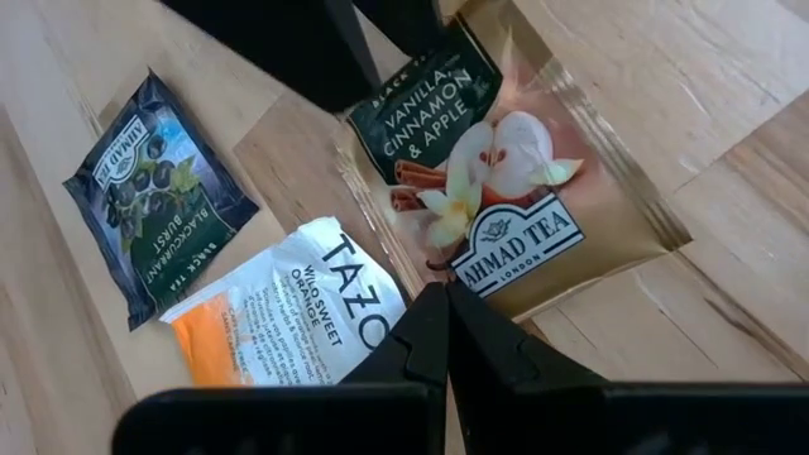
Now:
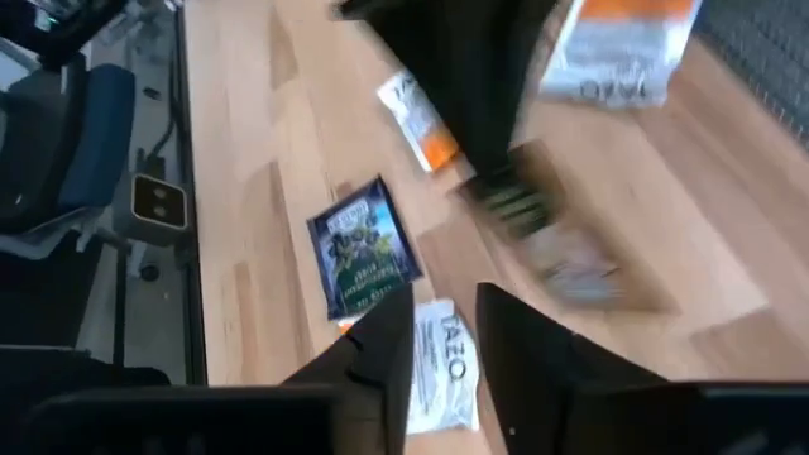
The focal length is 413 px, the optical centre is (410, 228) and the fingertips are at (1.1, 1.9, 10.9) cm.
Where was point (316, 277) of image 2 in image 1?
[102, 266]
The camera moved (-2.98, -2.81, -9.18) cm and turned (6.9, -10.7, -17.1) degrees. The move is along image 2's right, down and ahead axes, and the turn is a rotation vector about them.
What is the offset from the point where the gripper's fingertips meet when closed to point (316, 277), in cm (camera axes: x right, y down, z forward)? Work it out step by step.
Match in image 1: (102, 266)
Lens distortion: small
Without the rotation = (102, 266) rotated by (-6.9, 10.7, 17.1) degrees = (202, 237)
Shift in x = 202 - 316 = -114 px
Pixels from centre = 202 - 410 = -208 px
Depth = (focal length * move right - pixels from centre * move ahead) / shift = (413 * (-2.98) - (-208) * (-9.18)) / (-114) = (-1230.74 - 1909.44) / (-114) = -3140.18 / (-114) = 27.5 cm
Right of the camera = (x - centre x) * depth / focal length = (316 - 410) * 27.5 / 413 = -6.3 cm
Down from the camera = (y - centre y) * depth / focal length = (277 - 228) * 27.5 / 413 = 3.3 cm
Offset = (right, down, depth) - fingertips = (-6.3, 3.3, 27.5) - (1.1, 1.9, 10.9) = (-7.4, 1.4, 16.6) cm
Between the fingers? no
